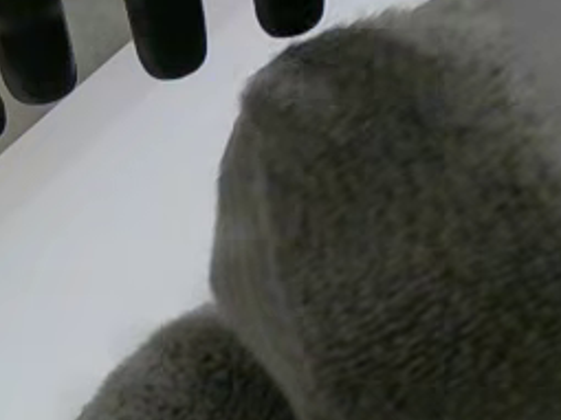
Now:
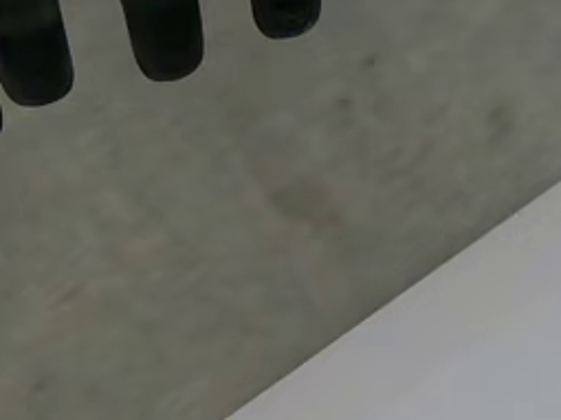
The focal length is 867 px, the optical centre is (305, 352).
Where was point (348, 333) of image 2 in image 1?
[85, 80]
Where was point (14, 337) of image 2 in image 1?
out of view
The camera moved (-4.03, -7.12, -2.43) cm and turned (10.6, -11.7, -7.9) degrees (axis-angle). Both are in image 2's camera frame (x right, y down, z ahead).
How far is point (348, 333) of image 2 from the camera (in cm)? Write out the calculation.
Match in image 1: (85, 80)
Lens distortion: small
Corrected for the turn = (85, 80) rotated by (-10.6, 11.7, 7.9) degrees = (297, 239)
Parallax in y = 239 - 333 = -94 px
Pixels from centre = 239 - 352 = -113 px
Depth = (focal length * move down - pixels from centre * move ahead) / parallax = (867 * (-7.12) - (-113) * (-2.43)) / (-94) = (-6173.04 - 274.59) / (-94) = -6447.63 / (-94) = 68.6 cm
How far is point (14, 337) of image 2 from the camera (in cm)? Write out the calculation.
Match in image 1: out of view, so can't triangulate
Depth ≈ 60.7 cm
